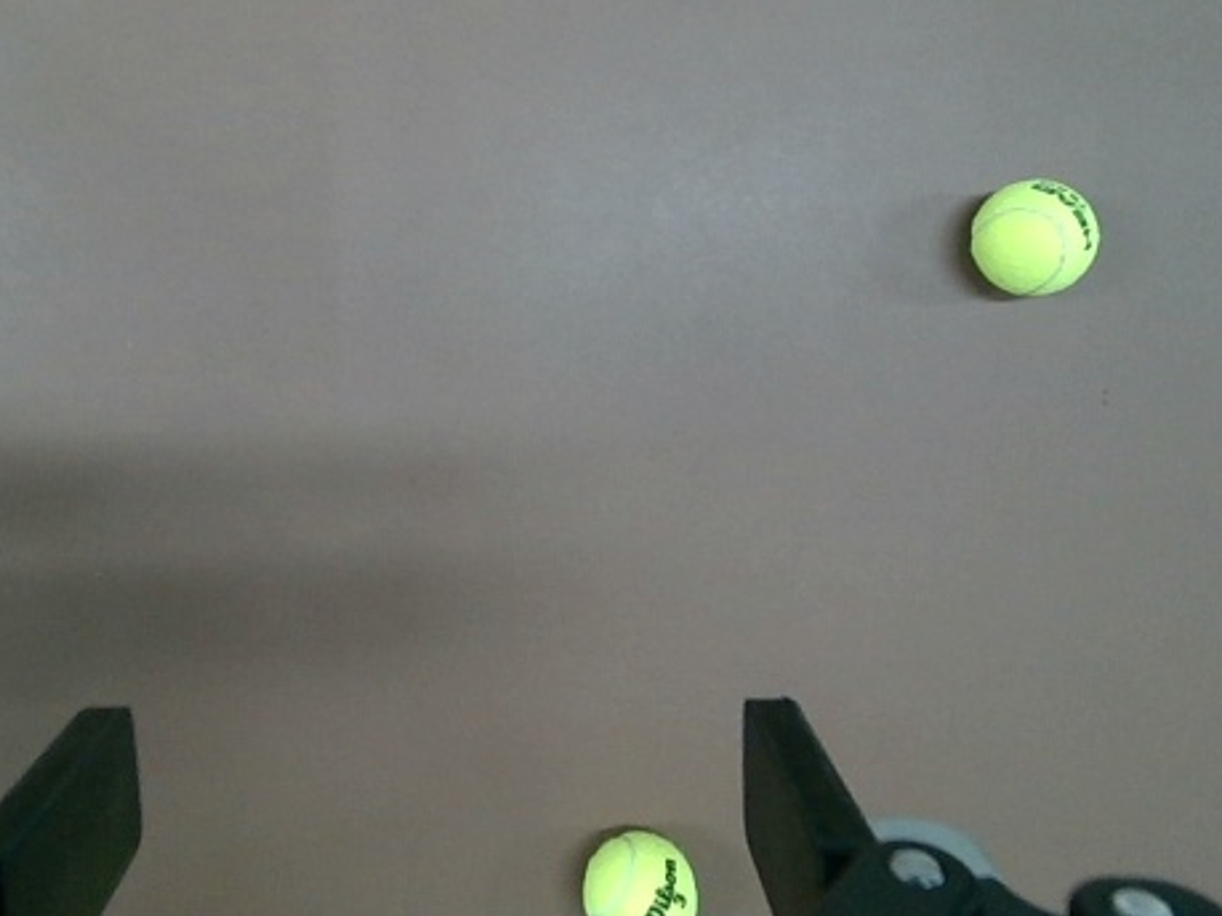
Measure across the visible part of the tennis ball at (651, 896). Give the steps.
Real span ≈ 6.6 cm
Endpoints: (584, 896), (696, 896)
Span in pixels = 696 − 584 = 112 px
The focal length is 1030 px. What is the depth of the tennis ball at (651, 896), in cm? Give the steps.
Depth = focal length × real span / span in pixels = 1030 × 6.6 / 112 = 60.7 cm
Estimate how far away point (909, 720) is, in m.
0.642
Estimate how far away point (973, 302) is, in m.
0.628
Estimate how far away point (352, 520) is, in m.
0.645
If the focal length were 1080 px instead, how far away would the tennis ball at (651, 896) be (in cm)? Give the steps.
Depth = focal length × real span / span in pixels = 1080 × 6.6 / 112 = 63.6 cm
